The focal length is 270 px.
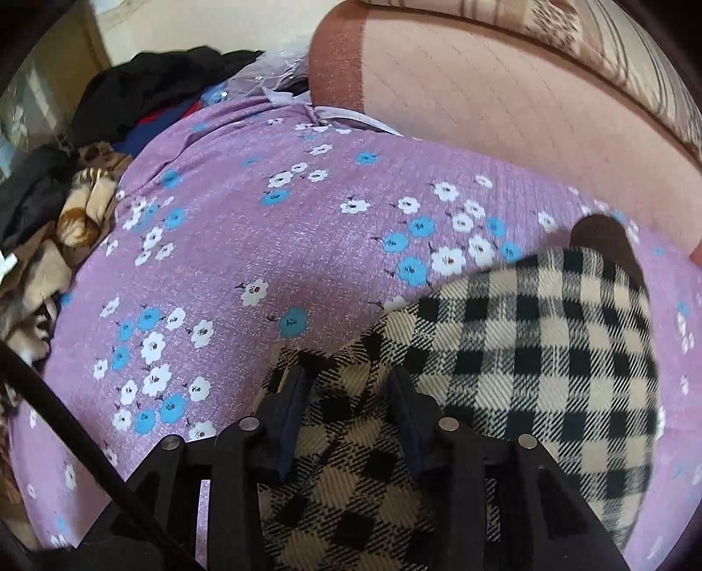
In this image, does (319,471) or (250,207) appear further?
(250,207)

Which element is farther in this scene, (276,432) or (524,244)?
(524,244)

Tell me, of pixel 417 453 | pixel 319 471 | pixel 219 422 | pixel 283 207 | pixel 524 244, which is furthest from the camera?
pixel 283 207

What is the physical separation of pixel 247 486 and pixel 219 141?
34.8cm

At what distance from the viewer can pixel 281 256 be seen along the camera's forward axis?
0.620 feet

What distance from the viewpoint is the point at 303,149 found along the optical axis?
10.42 inches

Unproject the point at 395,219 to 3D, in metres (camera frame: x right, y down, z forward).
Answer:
(0.037, -0.062, 0.198)

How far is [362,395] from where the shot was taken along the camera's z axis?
0.382ft

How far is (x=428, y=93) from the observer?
0.24 meters

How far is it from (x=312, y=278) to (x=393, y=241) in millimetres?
63

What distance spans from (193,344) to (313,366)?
0.302ft

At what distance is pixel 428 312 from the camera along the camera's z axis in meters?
0.14

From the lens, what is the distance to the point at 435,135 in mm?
280

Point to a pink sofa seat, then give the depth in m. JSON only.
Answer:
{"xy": [482, 88], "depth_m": 0.207}

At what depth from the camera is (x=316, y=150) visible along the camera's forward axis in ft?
0.86

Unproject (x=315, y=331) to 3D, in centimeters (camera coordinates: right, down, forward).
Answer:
(-1.8, 1.8, 15.9)

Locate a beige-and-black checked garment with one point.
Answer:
[548, 351]

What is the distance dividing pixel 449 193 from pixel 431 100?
0.493ft

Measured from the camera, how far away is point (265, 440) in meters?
0.07
